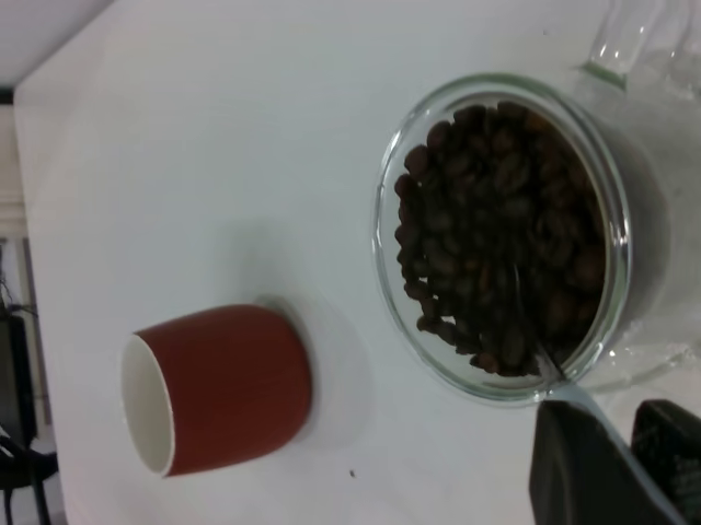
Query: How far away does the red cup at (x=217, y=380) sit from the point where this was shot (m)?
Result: I'd estimate 0.352 meters.
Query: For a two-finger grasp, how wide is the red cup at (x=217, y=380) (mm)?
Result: The red cup at (x=217, y=380): about 111 millimeters.
